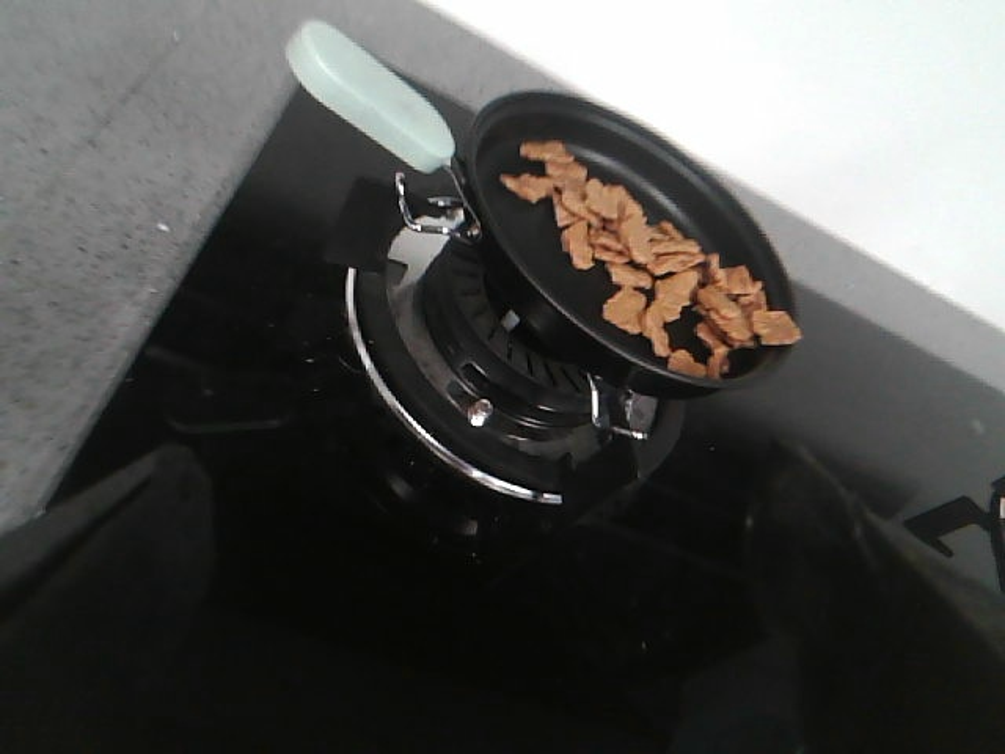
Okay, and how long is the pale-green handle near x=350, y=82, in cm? 6.2
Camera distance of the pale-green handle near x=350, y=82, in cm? 24.0
